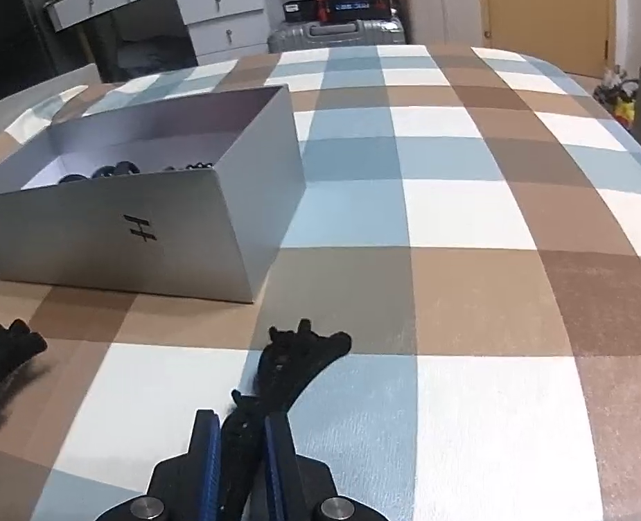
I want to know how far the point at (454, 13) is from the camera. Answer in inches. approximately 54.1 in
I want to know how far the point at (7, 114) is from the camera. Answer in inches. approximately 18.5 in
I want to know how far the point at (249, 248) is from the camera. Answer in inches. approximately 6.7 in
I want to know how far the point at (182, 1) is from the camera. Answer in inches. approximately 56.5 in
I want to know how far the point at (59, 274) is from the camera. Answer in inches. approximately 7.8 in
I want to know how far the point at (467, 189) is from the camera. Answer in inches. approximately 9.2 in
